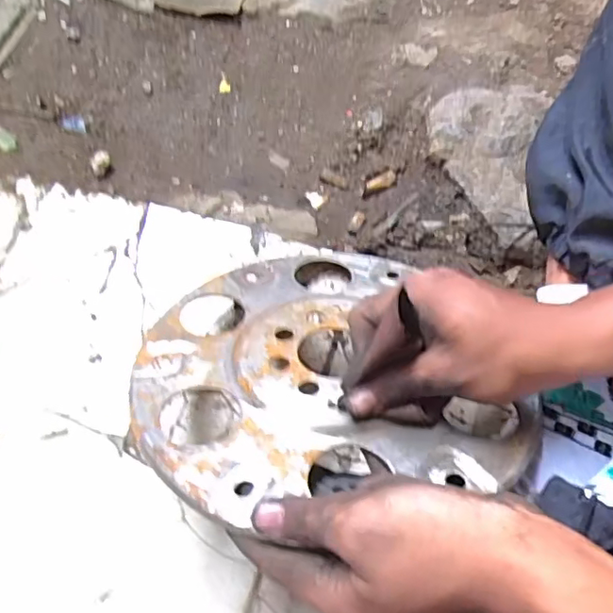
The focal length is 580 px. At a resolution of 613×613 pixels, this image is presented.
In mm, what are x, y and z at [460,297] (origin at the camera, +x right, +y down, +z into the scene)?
(86, -5, 322)

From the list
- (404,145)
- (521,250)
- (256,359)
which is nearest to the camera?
(256,359)

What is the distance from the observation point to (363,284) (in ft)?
1.530

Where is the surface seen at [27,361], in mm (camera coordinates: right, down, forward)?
(-226, 45, 468)

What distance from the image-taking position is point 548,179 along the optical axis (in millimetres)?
408

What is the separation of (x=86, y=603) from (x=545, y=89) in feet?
1.940

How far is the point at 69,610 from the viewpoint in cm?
39.6

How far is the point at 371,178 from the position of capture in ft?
1.766

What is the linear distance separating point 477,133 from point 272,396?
32.4 cm

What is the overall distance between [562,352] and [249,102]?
16.34 inches

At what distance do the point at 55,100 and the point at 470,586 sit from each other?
1.911ft

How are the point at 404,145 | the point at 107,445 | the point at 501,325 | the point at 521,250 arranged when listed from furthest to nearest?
1. the point at 404,145
2. the point at 521,250
3. the point at 107,445
4. the point at 501,325

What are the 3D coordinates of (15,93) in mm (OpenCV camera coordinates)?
(-299, -218, 592)

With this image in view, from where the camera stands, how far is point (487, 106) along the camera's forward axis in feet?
1.764

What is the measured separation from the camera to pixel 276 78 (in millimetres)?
599

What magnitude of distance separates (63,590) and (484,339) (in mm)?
332

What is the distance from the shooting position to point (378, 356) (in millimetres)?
329

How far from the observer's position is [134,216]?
20.93 inches

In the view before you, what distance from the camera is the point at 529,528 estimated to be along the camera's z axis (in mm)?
235

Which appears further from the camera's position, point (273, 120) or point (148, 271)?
point (273, 120)

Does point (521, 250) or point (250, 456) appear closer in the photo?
point (250, 456)

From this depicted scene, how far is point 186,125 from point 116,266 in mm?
167
